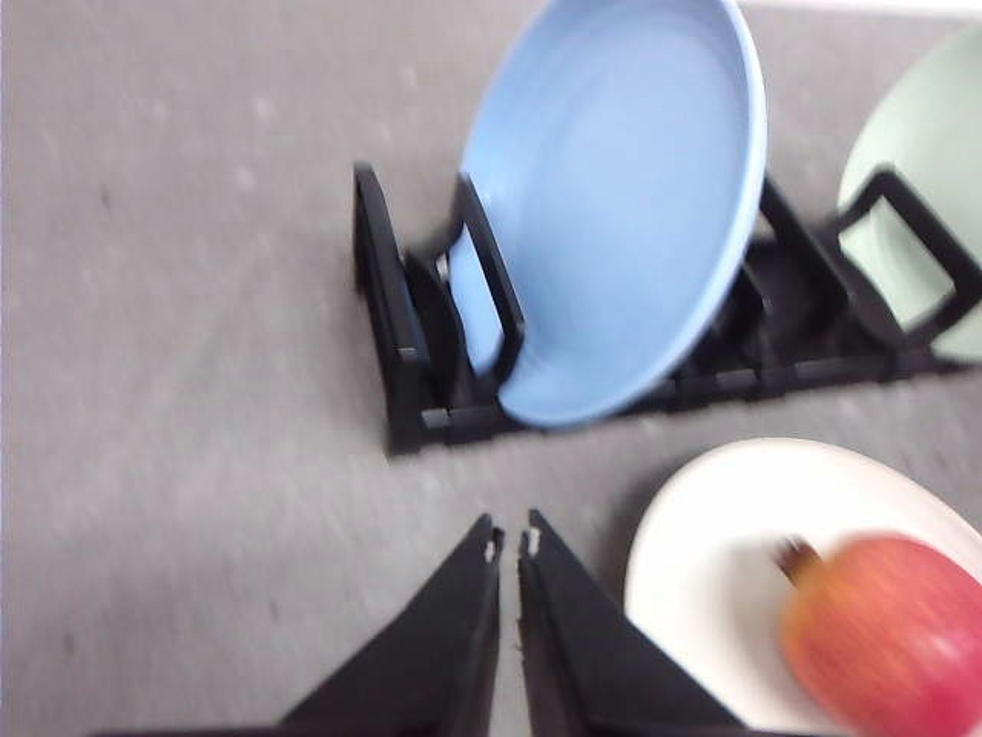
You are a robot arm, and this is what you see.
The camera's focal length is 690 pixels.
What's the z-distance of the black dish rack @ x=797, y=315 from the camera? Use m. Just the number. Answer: 0.393
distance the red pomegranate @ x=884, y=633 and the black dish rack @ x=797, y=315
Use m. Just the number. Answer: 0.189
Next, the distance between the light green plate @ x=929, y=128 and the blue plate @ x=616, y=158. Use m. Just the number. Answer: 0.258
